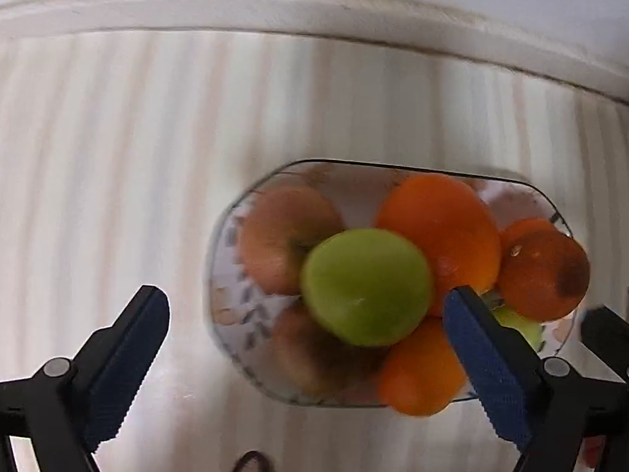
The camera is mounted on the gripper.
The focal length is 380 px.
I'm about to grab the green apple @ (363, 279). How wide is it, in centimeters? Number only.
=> 5.8
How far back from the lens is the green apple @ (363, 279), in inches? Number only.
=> 6.0
